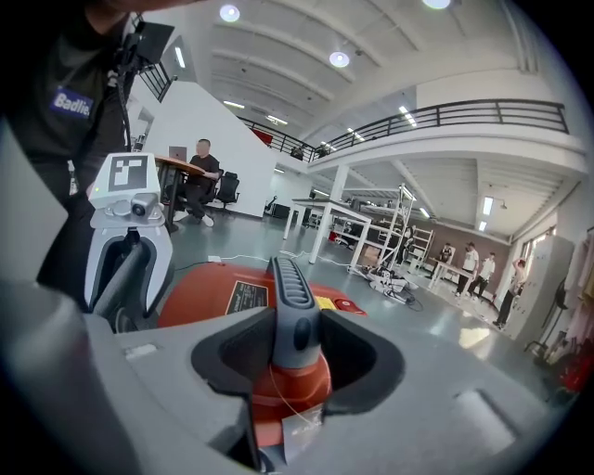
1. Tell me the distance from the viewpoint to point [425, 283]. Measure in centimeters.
292.3 cm
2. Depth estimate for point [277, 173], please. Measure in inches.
239.5 in
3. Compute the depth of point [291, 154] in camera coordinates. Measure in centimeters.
562.6 cm
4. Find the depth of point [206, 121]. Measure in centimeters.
258.9 cm
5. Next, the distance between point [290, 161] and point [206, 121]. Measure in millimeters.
3324 mm
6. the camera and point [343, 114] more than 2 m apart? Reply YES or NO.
YES
